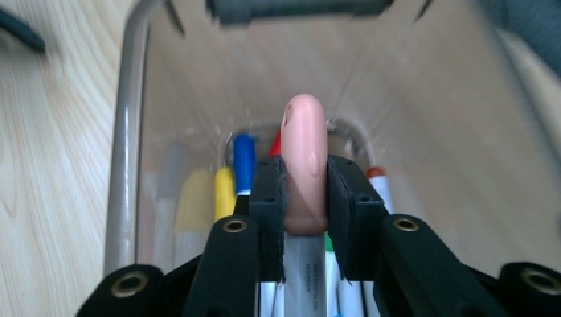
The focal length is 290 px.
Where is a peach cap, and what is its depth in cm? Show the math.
Location: (306, 152)
Edge pixels: (285, 165), (326, 165)
Apparent size = 326 − 285 = 41 px
True size ≈ 1.5 cm
Distance = focal length × true size ÷ apparent size = 290 × 1.5 ÷ 41 = 10.6 cm
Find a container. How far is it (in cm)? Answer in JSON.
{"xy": [126, 132], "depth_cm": 10.3}
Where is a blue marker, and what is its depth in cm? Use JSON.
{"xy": [244, 161], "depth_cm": 20.4}
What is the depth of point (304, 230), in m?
0.094
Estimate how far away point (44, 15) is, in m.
0.278
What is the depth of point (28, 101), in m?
0.248
